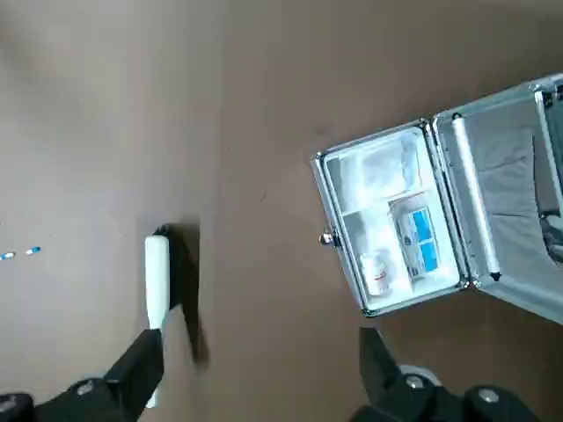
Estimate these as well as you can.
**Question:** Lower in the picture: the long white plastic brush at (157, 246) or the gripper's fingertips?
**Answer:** the gripper's fingertips

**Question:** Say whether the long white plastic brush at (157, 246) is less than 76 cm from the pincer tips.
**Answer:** yes

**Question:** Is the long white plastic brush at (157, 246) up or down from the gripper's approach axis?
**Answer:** down

